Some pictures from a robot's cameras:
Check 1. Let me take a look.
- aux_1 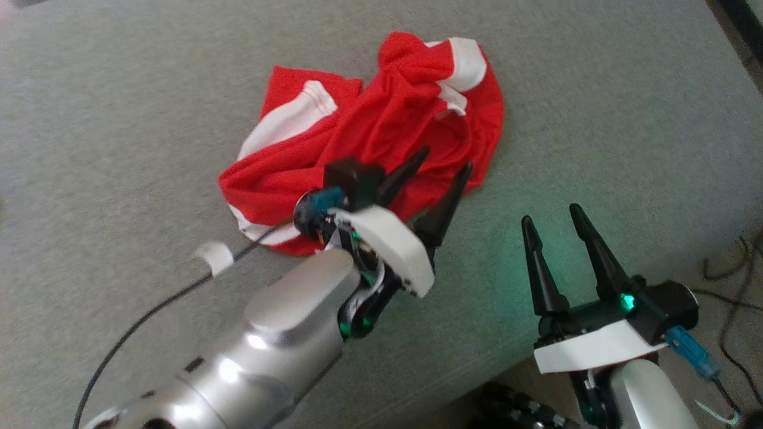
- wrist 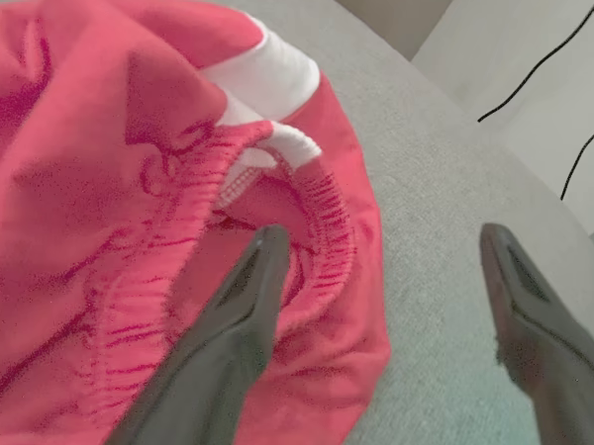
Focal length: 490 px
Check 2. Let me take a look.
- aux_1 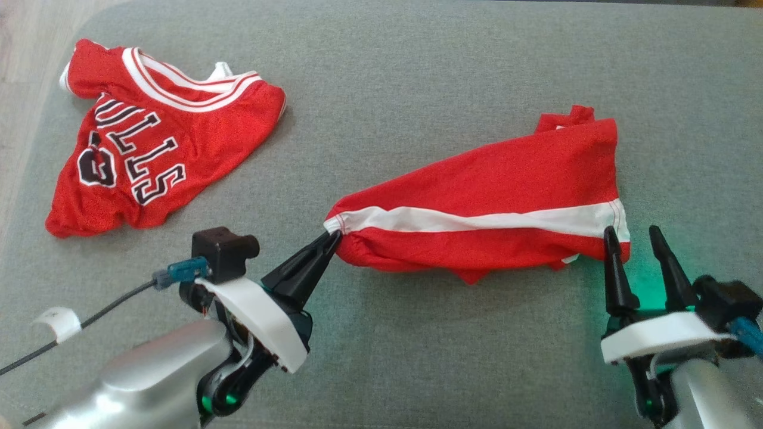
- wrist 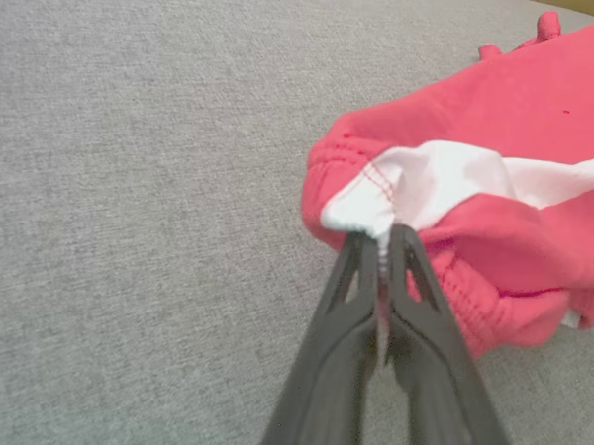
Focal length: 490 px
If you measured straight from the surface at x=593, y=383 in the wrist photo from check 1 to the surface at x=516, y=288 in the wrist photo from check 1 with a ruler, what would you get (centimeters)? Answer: 2
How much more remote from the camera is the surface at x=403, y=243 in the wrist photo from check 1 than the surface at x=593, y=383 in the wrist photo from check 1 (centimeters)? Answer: 19
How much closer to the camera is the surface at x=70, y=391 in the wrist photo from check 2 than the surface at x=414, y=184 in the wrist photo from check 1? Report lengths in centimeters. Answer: 16
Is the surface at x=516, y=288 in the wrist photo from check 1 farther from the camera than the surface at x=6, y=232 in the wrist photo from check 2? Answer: No
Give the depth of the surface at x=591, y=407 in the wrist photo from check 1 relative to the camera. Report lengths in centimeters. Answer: 6
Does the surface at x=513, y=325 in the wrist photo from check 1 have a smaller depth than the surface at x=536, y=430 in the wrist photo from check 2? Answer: Yes
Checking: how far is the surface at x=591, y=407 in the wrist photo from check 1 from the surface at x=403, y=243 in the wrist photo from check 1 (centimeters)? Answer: 20
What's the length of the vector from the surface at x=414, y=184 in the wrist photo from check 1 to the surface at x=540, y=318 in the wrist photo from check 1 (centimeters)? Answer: 24
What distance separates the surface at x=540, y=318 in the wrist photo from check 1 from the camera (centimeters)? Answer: 7
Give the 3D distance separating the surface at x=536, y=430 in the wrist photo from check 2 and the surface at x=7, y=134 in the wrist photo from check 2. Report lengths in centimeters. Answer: 24
